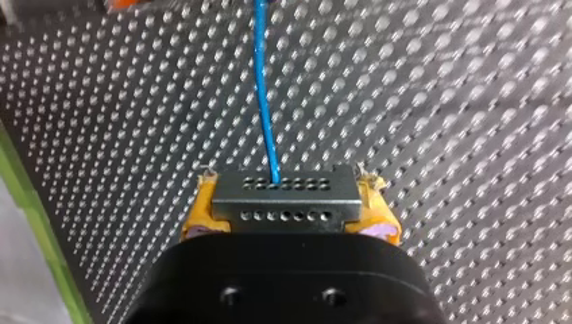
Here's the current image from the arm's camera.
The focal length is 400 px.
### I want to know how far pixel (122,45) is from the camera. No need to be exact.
The camera depth at pixel (122,45) is 39 centimeters.

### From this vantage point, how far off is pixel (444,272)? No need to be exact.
Along the camera's viewing axis, pixel (444,272) is 36 centimeters out.

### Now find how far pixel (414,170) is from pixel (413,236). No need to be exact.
The straight-line distance between pixel (413,236) and pixel (414,170) is 6 centimeters.

